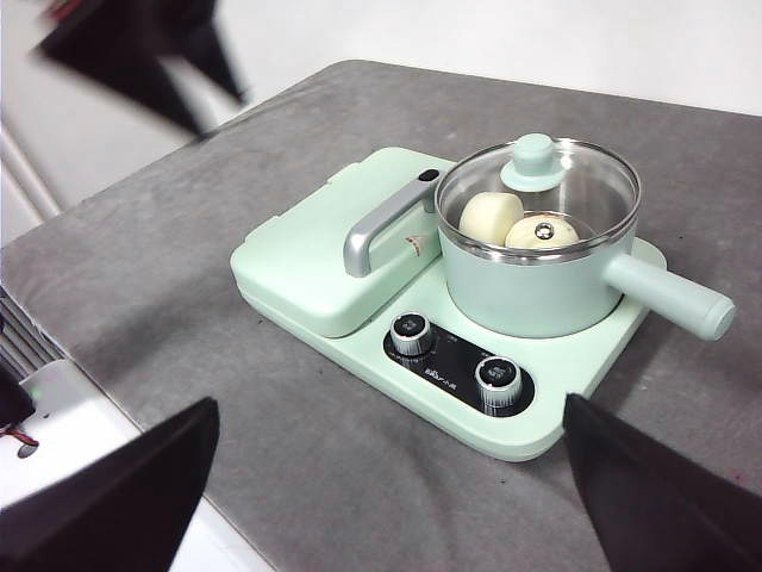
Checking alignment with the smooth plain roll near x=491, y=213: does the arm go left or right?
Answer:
right
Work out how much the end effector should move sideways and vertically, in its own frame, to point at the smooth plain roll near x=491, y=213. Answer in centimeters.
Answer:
right 8.4, down 3.6
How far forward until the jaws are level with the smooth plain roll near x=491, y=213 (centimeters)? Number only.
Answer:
33.7
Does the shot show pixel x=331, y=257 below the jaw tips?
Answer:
no
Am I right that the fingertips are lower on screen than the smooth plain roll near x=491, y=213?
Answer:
yes
